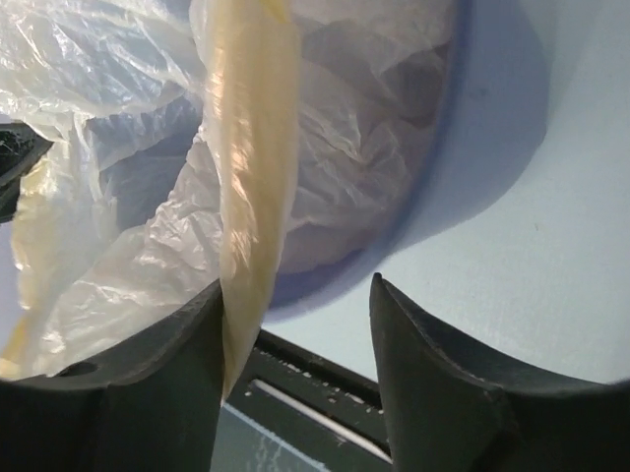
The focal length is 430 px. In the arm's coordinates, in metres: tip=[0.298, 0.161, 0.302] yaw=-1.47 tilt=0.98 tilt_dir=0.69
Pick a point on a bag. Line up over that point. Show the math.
Bag: pixel (112, 61)
Where the gripper would land: (514, 221)
Error right in the picture ≈ -0.135 m
Error up in the picture ≈ 0.099 m
Picture right, in the arm's axes = (cos(yaw), sin(yaw)) = (cos(-1.47), sin(-1.47)) = (0.101, -0.995)
Picture up, in the arm's axes = (-sin(yaw), cos(yaw)) = (0.995, 0.101)
Move = error right × picture right + error up × picture up = -0.135 × (0.101, -0.995) + 0.099 × (0.995, 0.101) = (0.085, 0.144) m
New position = tip + move = (0.298, 0.161) + (0.085, 0.144) = (0.383, 0.305) m
Length of the move = √(0.085² + 0.144²) = 0.167 m
Lined up to begin with (within 0.02 m)? 0.167 ≥ 0.02, so no
